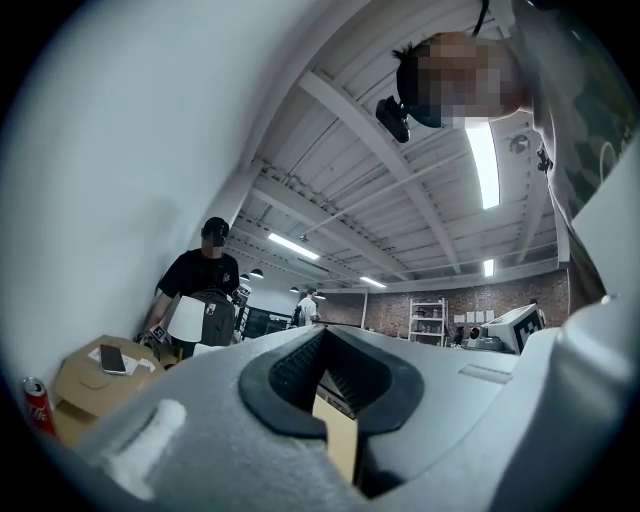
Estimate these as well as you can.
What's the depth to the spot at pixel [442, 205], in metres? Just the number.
1.97
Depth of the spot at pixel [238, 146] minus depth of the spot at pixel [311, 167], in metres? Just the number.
-0.82
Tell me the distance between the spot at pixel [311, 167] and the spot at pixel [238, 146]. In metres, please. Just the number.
1.06
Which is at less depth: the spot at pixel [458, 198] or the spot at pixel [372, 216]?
spot at pixel [458, 198]
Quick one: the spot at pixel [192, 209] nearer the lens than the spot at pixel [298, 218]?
Yes.
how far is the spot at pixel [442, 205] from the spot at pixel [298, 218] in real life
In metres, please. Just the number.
2.39
